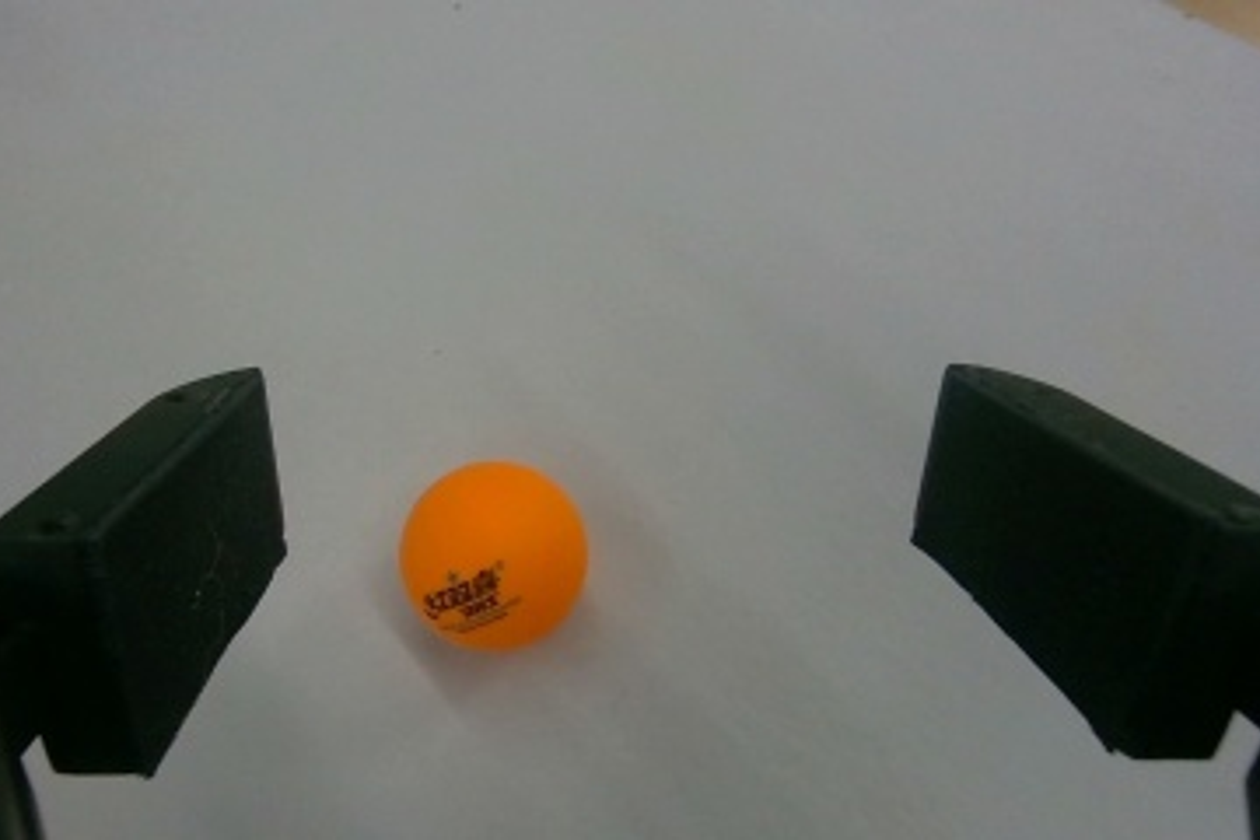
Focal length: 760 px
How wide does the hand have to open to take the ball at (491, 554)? 1.5 inches.
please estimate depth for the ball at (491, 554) 5.7 inches.
